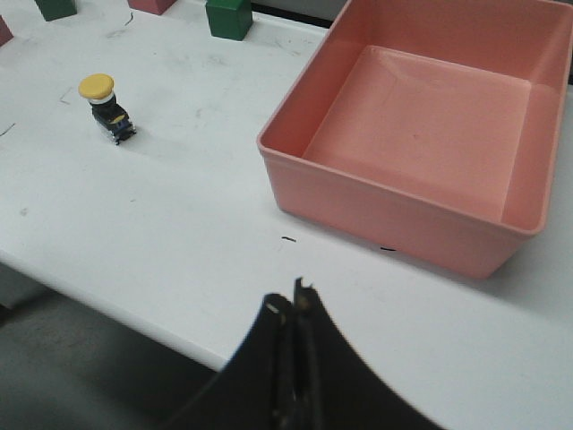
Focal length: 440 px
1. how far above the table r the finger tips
27.0 centimetres
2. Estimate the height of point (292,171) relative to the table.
8.2 centimetres
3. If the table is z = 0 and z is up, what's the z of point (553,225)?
0.0 centimetres
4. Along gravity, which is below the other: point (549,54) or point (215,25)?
point (215,25)
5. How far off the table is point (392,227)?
4.4 centimetres
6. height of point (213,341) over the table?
0.0 centimetres
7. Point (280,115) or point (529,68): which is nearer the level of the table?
point (529,68)
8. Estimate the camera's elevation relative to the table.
38.3 centimetres
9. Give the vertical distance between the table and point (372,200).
7.8 centimetres
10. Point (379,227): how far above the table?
3.6 centimetres
